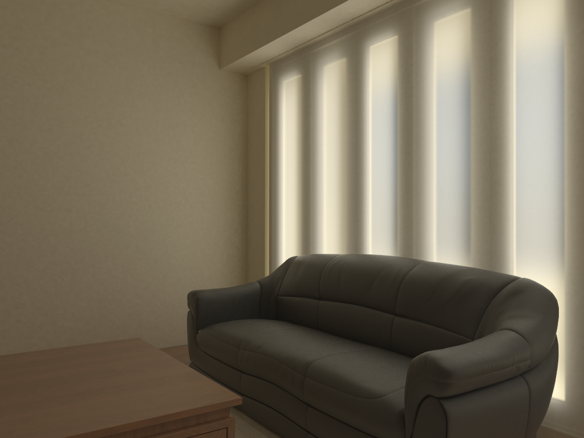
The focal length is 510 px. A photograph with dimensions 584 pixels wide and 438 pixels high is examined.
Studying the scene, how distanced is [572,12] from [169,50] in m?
3.32

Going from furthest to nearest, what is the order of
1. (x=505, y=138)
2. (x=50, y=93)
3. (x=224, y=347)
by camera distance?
(x=50, y=93), (x=224, y=347), (x=505, y=138)

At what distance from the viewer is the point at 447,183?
9.92ft

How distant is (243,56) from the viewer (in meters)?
4.49

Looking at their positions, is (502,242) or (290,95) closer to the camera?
(502,242)

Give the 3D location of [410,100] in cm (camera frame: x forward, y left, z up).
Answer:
(327, -76, 77)

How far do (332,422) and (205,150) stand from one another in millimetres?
3112

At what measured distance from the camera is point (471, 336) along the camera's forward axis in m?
2.38

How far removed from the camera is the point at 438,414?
181 cm

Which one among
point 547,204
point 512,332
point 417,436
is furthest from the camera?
point 547,204

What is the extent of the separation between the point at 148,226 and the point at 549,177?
3224 millimetres

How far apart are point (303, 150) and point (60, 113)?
6.50 ft

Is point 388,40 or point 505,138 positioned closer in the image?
point 505,138

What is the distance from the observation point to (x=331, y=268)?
3.32 meters

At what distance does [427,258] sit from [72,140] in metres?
2.94

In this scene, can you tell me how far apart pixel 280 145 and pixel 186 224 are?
1.13 meters

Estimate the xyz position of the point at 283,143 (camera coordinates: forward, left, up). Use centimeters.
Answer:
(447, 7, 67)

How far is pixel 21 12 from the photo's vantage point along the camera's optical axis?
391 cm

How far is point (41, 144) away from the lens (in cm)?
398

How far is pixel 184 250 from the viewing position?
4.66 m

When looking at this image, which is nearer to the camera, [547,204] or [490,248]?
[547,204]

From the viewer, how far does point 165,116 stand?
4.57 metres

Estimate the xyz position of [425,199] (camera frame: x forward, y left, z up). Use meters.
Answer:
(3.16, -0.84, 0.12)
